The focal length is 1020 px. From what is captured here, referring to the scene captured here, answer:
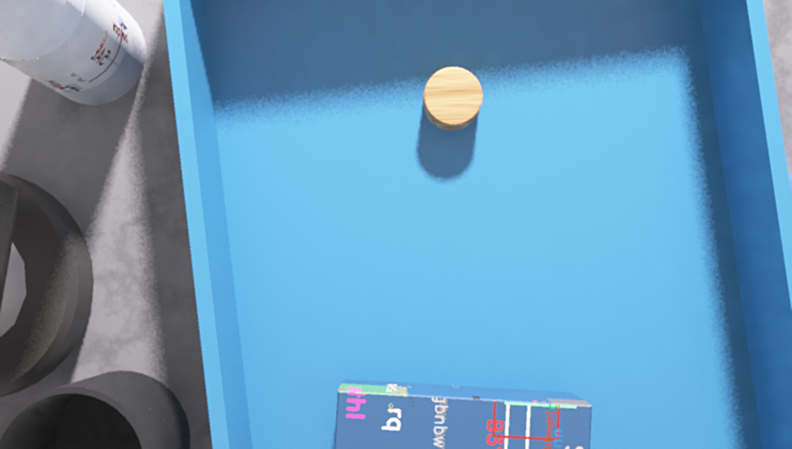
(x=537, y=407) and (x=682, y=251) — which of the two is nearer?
(x=537, y=407)

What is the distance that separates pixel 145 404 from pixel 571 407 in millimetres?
215

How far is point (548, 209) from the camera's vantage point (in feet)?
1.899

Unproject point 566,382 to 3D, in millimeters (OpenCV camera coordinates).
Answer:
(96, 89, 573)

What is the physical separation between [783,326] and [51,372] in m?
0.398

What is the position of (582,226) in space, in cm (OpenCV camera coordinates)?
(10.6, 0.1, 57.8)

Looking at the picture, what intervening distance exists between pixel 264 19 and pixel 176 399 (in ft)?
0.728

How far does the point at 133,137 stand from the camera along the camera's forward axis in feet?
1.917

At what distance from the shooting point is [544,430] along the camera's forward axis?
509 mm

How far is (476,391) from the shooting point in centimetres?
54.6

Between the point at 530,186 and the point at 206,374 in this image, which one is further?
the point at 530,186

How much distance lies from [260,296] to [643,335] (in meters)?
0.218

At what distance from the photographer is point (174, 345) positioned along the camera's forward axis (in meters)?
0.577

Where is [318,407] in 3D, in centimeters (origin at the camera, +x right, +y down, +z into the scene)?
(-4.3, 10.3, 57.2)

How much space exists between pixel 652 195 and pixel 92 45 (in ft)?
1.029

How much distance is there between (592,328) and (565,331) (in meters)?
0.015

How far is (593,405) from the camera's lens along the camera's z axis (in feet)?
1.877

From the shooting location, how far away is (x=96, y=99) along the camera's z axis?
573 mm

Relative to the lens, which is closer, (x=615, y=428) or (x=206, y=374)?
(x=206, y=374)

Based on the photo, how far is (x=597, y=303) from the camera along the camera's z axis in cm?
57.6

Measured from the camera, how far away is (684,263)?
0.577 metres
